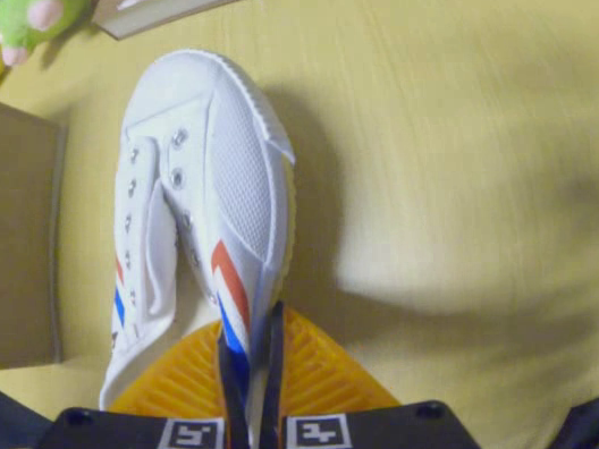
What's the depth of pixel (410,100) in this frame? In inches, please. ~8.2 in
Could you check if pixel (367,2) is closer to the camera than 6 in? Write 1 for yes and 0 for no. 0
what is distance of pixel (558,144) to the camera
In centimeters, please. ~17.8 cm
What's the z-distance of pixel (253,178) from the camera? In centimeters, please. ~12.7 cm
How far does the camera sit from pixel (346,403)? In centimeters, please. ~9.0 cm
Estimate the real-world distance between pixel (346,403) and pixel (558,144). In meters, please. ~0.197 m
